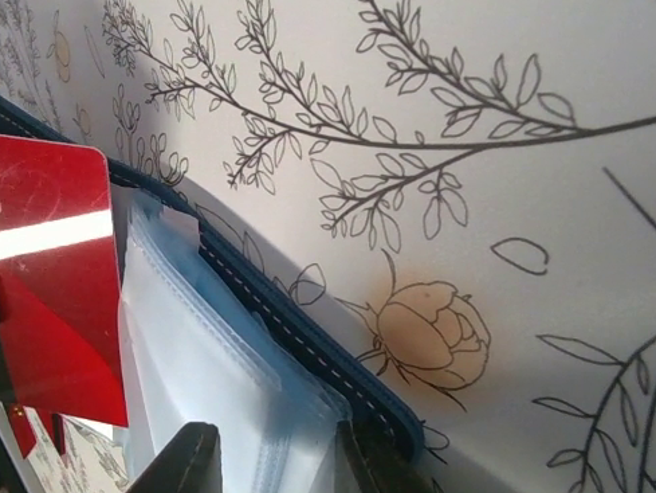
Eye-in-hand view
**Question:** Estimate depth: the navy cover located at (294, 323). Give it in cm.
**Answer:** 10.1 centimetres

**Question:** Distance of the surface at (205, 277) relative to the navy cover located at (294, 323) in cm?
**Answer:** 2.2 centimetres

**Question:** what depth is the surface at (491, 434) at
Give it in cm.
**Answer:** 7.9 centimetres

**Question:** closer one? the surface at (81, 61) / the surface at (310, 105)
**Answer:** the surface at (310, 105)

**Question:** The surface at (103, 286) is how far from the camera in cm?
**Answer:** 12.8 centimetres

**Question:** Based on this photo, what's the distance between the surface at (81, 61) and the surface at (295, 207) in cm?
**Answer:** 8.6 centimetres

